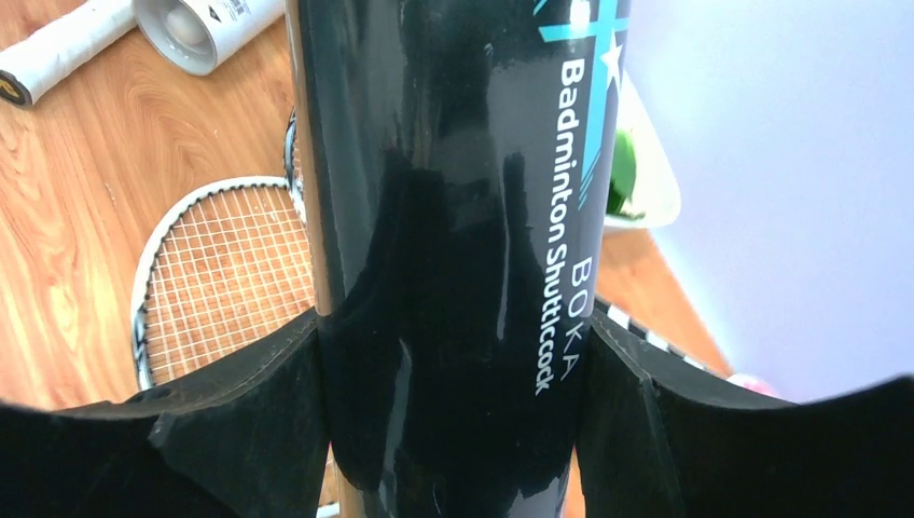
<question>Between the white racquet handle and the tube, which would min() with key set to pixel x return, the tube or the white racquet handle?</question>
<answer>the white racquet handle</answer>
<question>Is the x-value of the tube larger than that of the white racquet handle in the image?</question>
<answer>yes</answer>
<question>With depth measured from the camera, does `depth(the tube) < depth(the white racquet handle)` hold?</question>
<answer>yes</answer>
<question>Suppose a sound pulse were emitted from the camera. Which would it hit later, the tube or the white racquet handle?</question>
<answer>the white racquet handle</answer>
